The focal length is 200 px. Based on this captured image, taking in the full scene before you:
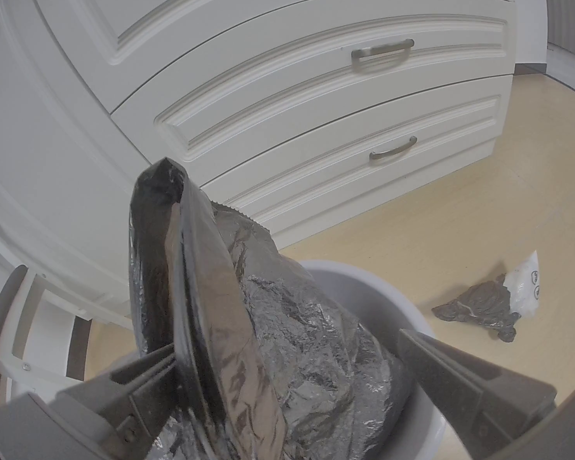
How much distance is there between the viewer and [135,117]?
225mm

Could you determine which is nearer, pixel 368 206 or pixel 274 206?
pixel 274 206

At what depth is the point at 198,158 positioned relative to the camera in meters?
0.299

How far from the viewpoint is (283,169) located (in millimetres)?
347

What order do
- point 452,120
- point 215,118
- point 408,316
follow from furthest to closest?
point 452,120
point 215,118
point 408,316

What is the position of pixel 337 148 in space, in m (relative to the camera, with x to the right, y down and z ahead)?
(0.087, -0.145, 0.338)

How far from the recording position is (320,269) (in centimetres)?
18.6

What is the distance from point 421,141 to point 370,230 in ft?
0.760

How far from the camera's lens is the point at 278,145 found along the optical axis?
0.316 metres

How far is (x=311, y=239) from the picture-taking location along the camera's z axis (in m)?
0.505

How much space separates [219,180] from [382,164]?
0.321 meters

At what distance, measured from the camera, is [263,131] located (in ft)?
0.958

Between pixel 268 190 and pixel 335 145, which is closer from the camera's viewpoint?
pixel 335 145

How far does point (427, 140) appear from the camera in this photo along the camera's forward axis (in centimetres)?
35.0

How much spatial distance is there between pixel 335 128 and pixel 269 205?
0.620ft

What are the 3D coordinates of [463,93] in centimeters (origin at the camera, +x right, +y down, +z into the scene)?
(35.2, -28.4, 27.2)

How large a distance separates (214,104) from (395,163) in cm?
35.9

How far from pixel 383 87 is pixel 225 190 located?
0.321 meters

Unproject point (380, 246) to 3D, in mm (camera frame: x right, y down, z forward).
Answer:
(209, 35, 421)

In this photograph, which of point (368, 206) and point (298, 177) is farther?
point (368, 206)

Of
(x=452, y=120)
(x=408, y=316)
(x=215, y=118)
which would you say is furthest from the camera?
(x=452, y=120)

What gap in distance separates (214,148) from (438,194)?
51.8cm

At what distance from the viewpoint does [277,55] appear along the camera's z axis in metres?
0.215
